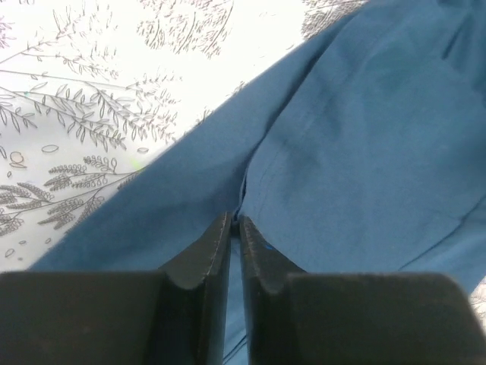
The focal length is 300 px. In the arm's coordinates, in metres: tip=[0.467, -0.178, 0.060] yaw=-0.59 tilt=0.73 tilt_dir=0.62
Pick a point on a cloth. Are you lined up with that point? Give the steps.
Cloth: at (350, 151)
Spot straight below the gripper: (218, 203)
Gap right in the picture ≈ 0.083 m
Gap up in the picture ≈ 0.030 m
Picture right, in the arm's axes = (cos(yaw), sin(yaw)) = (cos(-0.59), sin(-0.59)) = (0.831, -0.556)
Picture up, in the arm's axes = (-sin(yaw), cos(yaw)) = (0.556, 0.831)
Move = gap right × picture right + gap up × picture up = 0.083 × (0.831, -0.556) + 0.030 × (0.556, 0.831) = (0.086, -0.021) m
Target = tip + move = (0.467, -0.178) + (0.086, -0.021) = (0.553, -0.199) m
Length of the move = √(0.086² + (-0.021)²) = 0.089 m
Lined up (within 0.02 m)? 0.089 ≥ 0.02, so no
